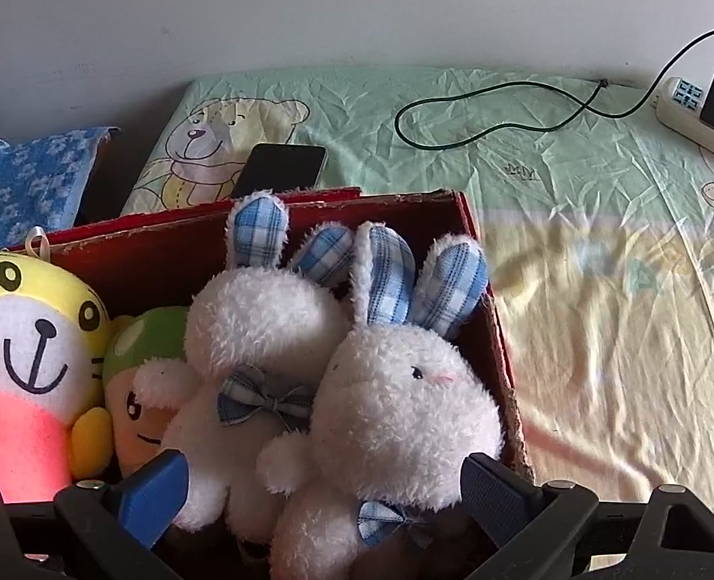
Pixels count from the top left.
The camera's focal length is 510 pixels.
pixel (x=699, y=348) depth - 333 mm
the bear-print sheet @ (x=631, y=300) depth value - 362 mm
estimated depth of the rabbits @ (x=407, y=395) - 161 mm
